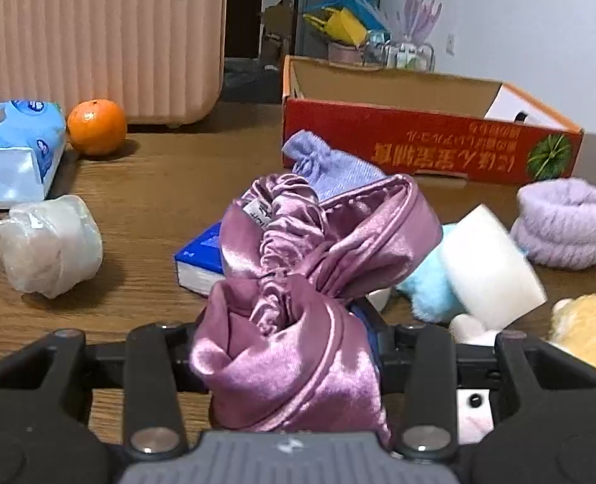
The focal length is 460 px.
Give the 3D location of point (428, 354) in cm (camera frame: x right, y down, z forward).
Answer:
(2.8, 2.4, 9.5)

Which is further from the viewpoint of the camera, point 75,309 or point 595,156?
point 595,156

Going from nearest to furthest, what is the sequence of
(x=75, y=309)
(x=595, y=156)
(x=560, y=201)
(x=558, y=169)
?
1. (x=75, y=309)
2. (x=560, y=201)
3. (x=558, y=169)
4. (x=595, y=156)

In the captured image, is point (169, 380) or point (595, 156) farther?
point (595, 156)

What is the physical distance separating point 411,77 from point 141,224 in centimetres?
44.9

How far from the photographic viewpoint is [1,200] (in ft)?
1.068

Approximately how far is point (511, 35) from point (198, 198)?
4.640ft

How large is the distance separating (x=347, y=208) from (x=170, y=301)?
6.32 inches

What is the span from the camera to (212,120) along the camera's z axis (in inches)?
21.87

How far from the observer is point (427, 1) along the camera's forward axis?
2023mm

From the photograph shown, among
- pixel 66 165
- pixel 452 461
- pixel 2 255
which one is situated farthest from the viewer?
pixel 66 165

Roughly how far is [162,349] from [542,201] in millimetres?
311

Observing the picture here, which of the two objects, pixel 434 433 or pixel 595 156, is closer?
pixel 434 433

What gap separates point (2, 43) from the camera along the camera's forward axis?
0.412 metres

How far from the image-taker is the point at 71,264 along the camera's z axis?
24.1 centimetres

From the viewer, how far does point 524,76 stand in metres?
1.298

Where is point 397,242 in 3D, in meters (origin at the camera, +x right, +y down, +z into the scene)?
(0.030, 0.001, 0.139)

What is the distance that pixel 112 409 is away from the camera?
199 millimetres

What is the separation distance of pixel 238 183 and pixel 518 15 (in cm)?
135.5

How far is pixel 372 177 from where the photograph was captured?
344 millimetres

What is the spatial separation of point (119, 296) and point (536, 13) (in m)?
1.448

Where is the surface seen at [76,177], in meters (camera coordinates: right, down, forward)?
(-0.207, -0.057, 0.396)

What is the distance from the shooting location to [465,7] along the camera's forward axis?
1643 millimetres
